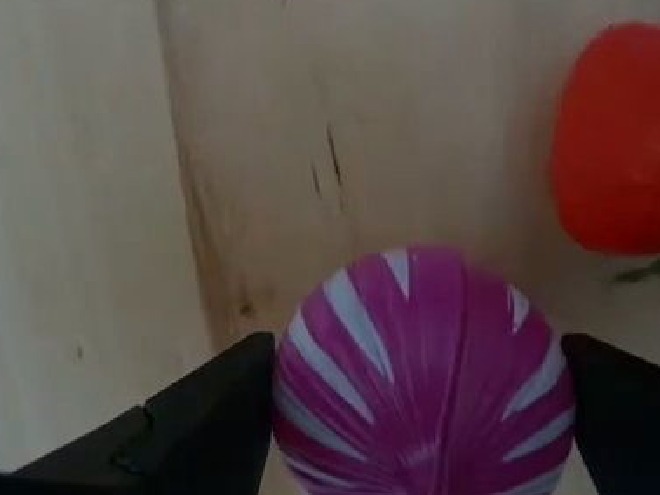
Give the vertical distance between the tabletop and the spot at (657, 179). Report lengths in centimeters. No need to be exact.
3 centimetres
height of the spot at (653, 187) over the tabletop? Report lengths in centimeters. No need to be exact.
3 centimetres
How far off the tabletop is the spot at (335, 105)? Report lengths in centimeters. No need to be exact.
0 centimetres
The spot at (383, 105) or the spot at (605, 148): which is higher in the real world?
the spot at (605, 148)
